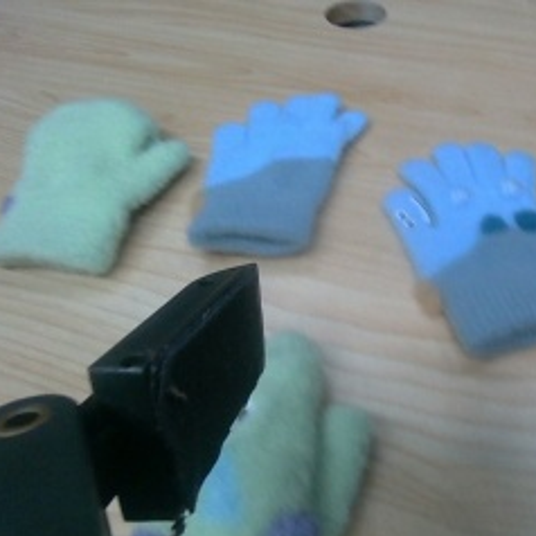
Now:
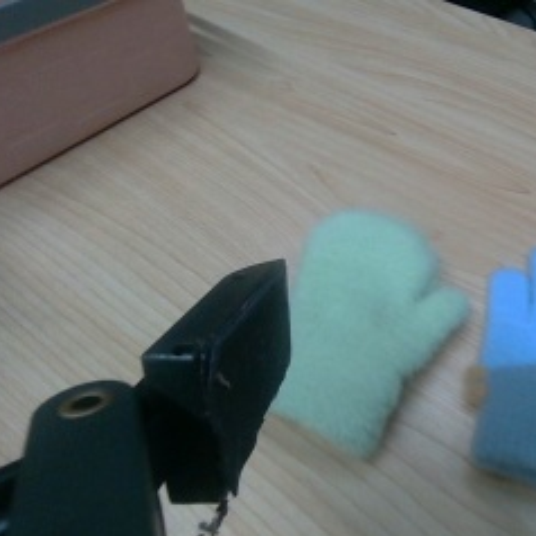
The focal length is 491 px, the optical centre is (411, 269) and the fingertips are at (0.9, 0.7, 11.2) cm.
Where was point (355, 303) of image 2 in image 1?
[77, 165]
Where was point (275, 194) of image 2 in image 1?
[8, 119]
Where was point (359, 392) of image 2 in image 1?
[84, 223]
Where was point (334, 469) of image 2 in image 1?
[78, 291]
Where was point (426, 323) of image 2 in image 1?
[146, 166]
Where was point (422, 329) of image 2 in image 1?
[142, 171]
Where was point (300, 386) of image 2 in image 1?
[26, 230]
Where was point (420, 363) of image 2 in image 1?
[143, 195]
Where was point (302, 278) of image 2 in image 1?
[28, 161]
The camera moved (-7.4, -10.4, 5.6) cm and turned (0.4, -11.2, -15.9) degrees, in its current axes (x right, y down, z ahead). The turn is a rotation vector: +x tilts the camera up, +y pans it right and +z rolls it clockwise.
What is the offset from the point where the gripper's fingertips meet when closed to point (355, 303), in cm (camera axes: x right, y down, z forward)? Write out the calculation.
Match in image 1: (77, 165)
Lens distortion: small
With the camera's turn undone = (77, 165) rotated by (-0.4, 11.2, 15.9) degrees = (237, 112)
Disparity in y = 112 - 303 = -191 px
Pixels from centre = 112 - 269 = -157 px
Depth = (focal length * move down - pixels from centre * move ahead) / disparity = (491 * (-10.4) - (-157) * 5.6) / (-191) = (-5106.4 - (-879.2)) / (-191) = -4227.2 / (-191) = 22.1 cm
Right of the camera = (x - centre x) * depth / focal length = (355 - 411) * 22.1 / 491 = -2.5 cm
Down from the camera = (y - centre y) * depth / focal length = (303 - 269) * 22.1 / 491 = 1.5 cm
From the fingertips = (right, down, depth) - fingertips = (-2.5, 1.5, 22.1) - (0.9, 0.7, 11.2) = (-3.4, 0.8, 10.9) cm
Between the fingers? no
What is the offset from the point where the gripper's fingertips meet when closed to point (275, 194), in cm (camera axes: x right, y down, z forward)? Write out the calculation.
Match in image 1: (8, 119)
Lens distortion: small
With the camera's turn undone = (8, 119) rotated by (-0.4, 11.2, 15.9) degrees = (194, 60)
Disparity in y = 60 - 194 = -134 px
Pixels from centre = 60 - 269 = -209 px
Depth = (focal length * move down - pixels from centre * move ahead) / disparity = (491 * (-10.4) - (-209) * 5.6) / (-134) = (-5106.4 - (-1170.4)) / (-134) = -3936 / (-134) = 29.4 cm
Right of the camera = (x - centre x) * depth / focal length = (275 - 411) * 29.4 / 491 = -8.1 cm
Down from the camera = (y - centre y) * depth / focal length = (194 - 269) * 29.4 / 491 = -4.5 cm
From the fingertips = (right, down, depth) - fingertips = (-8.1, -4.5, 29.4) - (0.9, 0.7, 11.2) = (-9.0, -5.2, 18.2) cm
Between the fingers? no
